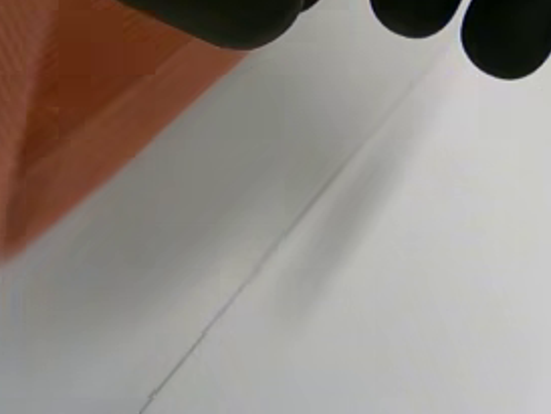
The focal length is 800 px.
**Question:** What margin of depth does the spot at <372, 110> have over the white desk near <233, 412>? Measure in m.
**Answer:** Roughly 0.056 m farther from the camera.

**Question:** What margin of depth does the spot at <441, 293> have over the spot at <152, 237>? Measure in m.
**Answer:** Roughly 0.059 m farther from the camera.

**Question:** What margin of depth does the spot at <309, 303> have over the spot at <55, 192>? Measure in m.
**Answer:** Roughly 0.037 m farther from the camera.

